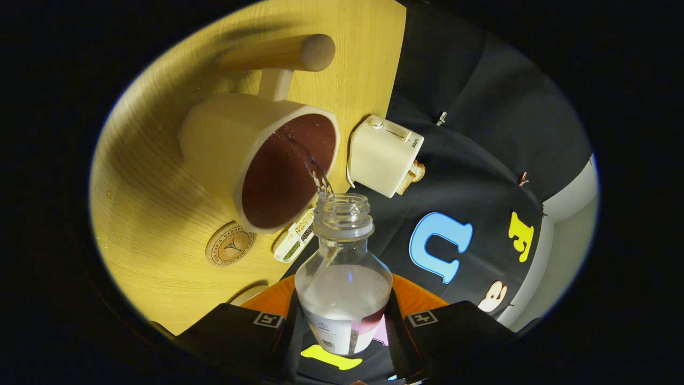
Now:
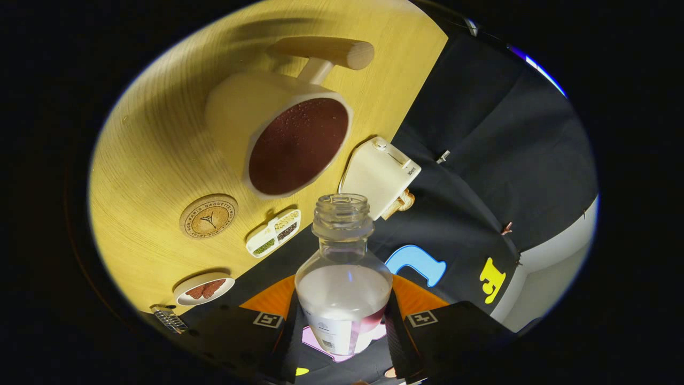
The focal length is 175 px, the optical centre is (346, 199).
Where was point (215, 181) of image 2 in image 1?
[224, 211]
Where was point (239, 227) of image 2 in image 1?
[263, 242]
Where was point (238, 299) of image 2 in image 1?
hidden
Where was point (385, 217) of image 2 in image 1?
[400, 192]
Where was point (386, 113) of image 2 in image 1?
[371, 90]
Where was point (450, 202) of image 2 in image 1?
[461, 163]
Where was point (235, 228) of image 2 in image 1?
[259, 243]
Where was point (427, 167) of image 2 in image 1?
[429, 131]
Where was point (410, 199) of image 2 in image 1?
[420, 169]
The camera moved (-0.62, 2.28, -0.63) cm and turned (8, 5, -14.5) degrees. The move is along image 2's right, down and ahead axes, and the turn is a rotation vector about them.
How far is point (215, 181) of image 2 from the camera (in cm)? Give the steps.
Same point in image 1: (224, 211)
Lens distortion: too large to triangulate
Depth ~ 15.0 cm
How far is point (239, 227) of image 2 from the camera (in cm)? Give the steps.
Same point in image 1: (263, 242)
Lens distortion: too large to triangulate
Depth ~ 25.4 cm
